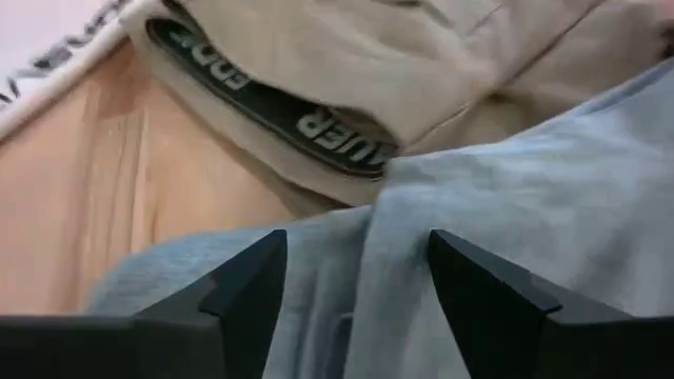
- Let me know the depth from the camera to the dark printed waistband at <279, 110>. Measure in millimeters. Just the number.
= 201
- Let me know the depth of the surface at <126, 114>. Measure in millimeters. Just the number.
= 232
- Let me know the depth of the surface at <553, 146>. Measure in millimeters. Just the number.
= 141
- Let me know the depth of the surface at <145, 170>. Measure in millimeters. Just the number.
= 205
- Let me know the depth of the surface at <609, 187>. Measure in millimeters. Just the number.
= 131
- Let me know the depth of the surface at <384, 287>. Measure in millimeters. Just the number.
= 112
